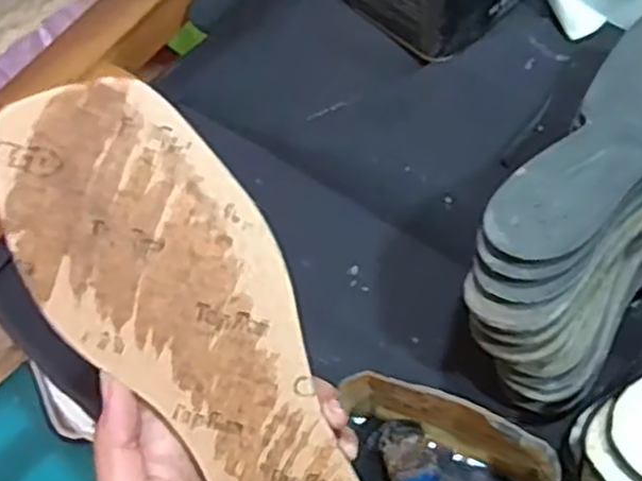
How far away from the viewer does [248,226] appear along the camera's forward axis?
0.29 meters

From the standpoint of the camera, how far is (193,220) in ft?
0.93

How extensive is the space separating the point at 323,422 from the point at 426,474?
0.433 feet

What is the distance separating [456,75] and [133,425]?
0.40 metres

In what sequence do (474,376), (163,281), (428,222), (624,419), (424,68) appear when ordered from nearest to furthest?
(163,281) → (624,419) → (474,376) → (428,222) → (424,68)

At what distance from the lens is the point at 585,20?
582 mm

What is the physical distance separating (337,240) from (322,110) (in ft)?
0.43

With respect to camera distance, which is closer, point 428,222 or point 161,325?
point 161,325

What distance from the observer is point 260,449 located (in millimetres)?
294

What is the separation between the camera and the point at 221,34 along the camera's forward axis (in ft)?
2.07

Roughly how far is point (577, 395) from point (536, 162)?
140mm

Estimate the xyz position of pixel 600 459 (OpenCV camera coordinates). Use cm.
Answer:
(14.4, 11.3, 38.1)

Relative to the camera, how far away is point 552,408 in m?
0.44

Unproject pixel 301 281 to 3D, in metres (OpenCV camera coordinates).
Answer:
(-0.013, 0.028, 0.510)

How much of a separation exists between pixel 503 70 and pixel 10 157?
15.83 inches

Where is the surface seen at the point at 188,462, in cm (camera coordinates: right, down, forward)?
(-5.1, 8.7, 29.6)

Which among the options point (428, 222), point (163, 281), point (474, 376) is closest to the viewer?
point (163, 281)

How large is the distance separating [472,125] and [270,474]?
366mm

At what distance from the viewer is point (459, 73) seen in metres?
0.59

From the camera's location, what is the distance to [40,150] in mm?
290

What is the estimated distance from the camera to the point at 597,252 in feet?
1.25

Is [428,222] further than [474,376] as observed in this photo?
Yes

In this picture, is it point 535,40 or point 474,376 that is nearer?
point 474,376
